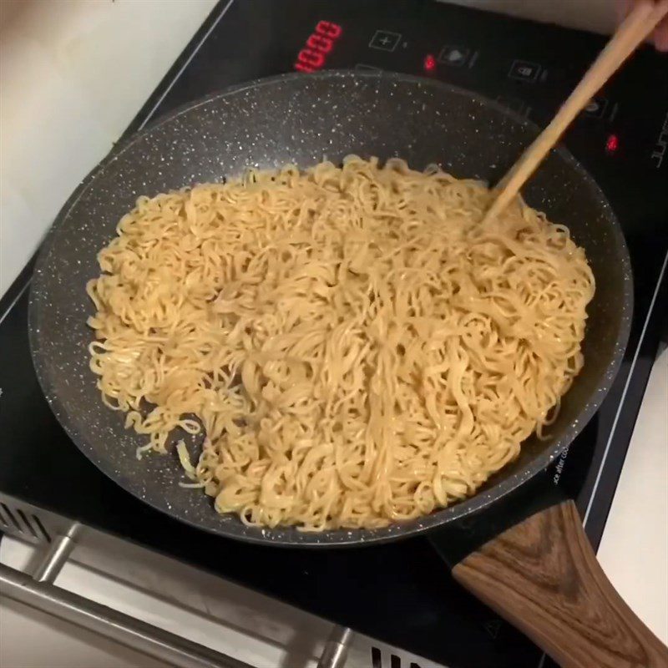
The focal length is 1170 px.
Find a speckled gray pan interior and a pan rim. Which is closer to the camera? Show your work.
Speckled gray pan interior: pixel (306, 143), depth ≈ 63.3 cm
Pan rim: pixel (337, 533), depth ≈ 47.4 cm
Compare the depths: 47.4 < 63.3
Closer to the camera: pan rim
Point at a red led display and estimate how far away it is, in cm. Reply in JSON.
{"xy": [317, 47], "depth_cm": 67.6}
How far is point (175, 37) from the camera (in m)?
0.67
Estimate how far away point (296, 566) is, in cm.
51.3
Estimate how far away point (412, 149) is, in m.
0.62
